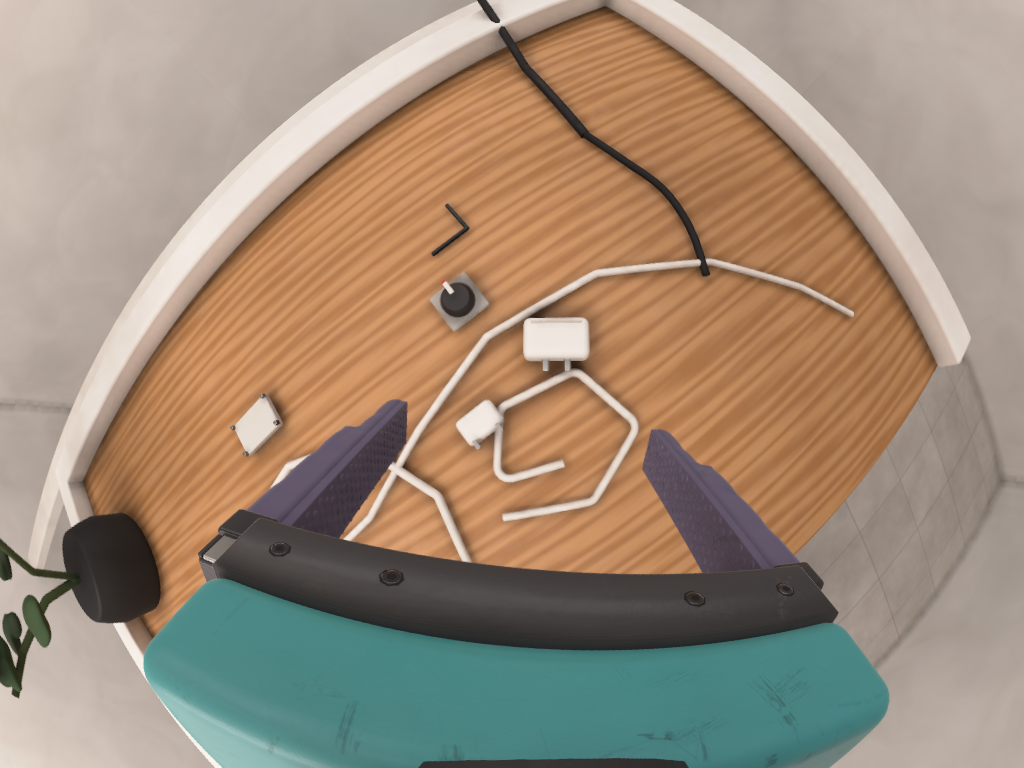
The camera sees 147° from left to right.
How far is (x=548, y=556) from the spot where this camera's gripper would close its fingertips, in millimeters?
326

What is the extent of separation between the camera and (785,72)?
109.0cm

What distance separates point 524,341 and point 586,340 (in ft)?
0.238

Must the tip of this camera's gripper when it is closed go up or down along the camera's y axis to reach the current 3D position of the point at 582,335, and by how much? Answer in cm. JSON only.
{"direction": "up", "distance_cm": 8.4}

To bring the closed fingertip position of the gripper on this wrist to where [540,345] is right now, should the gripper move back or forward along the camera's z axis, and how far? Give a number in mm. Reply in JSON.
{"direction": "forward", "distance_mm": 256}

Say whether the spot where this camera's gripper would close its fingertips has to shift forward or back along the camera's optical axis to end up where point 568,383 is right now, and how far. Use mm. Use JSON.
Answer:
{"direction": "forward", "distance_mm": 278}

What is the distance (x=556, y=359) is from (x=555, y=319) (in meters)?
0.047

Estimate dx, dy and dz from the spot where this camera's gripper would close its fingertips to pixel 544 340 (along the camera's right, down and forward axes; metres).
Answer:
(0.029, -0.078, 0.256)

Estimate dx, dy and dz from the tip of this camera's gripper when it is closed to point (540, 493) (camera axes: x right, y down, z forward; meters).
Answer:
(0.026, 0.106, 0.271)

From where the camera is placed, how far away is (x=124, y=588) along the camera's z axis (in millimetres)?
429

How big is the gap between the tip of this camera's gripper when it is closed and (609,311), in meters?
0.325

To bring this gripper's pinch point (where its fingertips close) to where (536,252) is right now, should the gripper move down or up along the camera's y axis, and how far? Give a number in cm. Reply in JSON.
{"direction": "up", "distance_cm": 19.9}

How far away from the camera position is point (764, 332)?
46.3 cm

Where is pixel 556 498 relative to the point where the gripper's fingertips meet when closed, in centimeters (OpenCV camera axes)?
(4.6, 11.2, 26.8)

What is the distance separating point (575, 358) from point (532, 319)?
0.225 feet

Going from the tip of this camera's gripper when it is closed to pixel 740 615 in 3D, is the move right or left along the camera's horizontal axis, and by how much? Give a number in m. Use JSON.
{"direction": "right", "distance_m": 0.036}

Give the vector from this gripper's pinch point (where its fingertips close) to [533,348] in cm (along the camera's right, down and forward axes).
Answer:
(1.6, -6.9, 25.6)

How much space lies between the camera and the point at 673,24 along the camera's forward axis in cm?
45.9

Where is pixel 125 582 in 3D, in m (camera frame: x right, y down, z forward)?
(-0.736, 0.378, 0.436)

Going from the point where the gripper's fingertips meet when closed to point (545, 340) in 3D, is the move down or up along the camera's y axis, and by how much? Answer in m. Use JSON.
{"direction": "up", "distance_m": 0.078}
